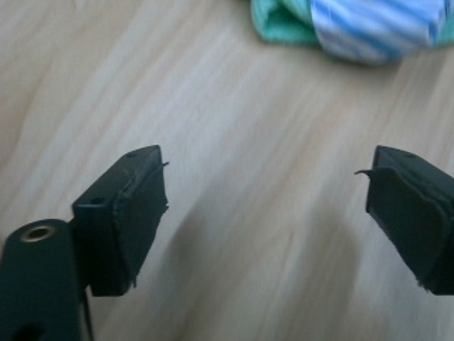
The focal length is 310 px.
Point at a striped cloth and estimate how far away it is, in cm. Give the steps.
Pixel: (372, 31)
Opposite edges: (315, 31), (439, 31)
Size in pixels = 439 - 315 = 124 px
True size ~ 4.9 cm
Depth = focal length * true size / size in pixels = 310 * 4.9 / 124 = 12.2 cm
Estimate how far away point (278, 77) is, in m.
0.143
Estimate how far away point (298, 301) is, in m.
0.104
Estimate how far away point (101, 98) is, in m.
0.137
